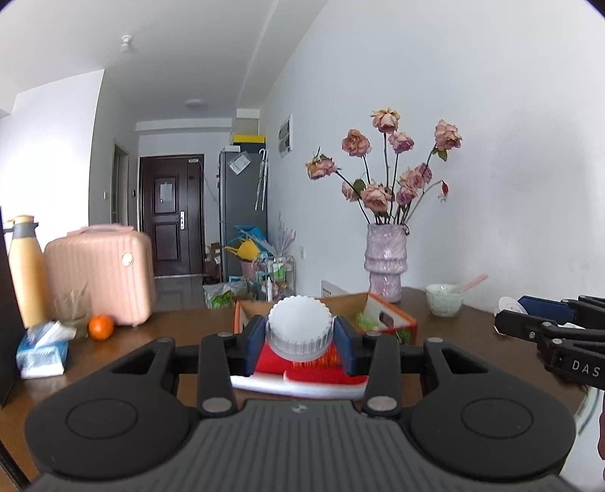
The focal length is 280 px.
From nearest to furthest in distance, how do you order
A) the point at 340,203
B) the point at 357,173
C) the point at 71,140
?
the point at 357,173
the point at 340,203
the point at 71,140

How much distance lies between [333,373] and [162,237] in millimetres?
4788

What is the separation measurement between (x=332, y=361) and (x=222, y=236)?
2949 millimetres

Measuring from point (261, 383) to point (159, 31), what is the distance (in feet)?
8.99

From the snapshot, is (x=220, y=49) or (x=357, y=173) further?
(x=220, y=49)

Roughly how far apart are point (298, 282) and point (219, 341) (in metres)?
2.27

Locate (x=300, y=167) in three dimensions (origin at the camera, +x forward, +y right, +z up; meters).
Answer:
(2.169, -0.005, 0.676)

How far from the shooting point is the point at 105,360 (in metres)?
0.42

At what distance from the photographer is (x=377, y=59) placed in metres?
1.05

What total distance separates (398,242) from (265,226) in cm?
264.1

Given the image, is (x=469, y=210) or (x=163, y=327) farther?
(x=469, y=210)

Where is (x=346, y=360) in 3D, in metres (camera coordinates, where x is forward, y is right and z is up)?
(0.103, 0.018, -0.041)

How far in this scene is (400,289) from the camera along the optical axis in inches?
33.01

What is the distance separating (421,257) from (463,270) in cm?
20.7

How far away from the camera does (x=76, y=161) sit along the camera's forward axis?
2056 millimetres

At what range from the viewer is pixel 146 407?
52 millimetres

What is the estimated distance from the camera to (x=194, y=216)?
4.64 metres

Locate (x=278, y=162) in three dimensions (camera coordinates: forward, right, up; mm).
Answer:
(2749, -232, 920)

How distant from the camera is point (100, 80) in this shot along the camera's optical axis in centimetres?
199.5

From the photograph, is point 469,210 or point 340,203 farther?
point 340,203

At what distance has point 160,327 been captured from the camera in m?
0.62

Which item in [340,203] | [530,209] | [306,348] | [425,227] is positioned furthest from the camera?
[340,203]

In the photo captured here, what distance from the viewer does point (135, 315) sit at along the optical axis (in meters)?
0.60
